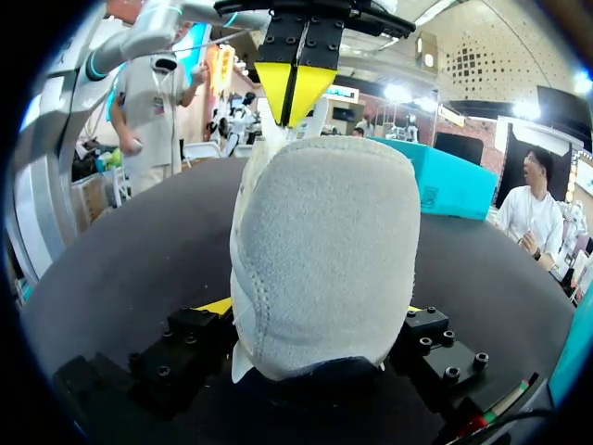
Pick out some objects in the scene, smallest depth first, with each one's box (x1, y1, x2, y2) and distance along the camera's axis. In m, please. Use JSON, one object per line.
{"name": "cardboard box", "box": [371, 137, 498, 220], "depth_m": 0.338}
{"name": "white chair", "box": [232, 145, 254, 158], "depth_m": 1.295}
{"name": "white chair", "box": [183, 142, 221, 168], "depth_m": 1.618}
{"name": "black monitor", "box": [333, 107, 355, 122], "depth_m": 5.556}

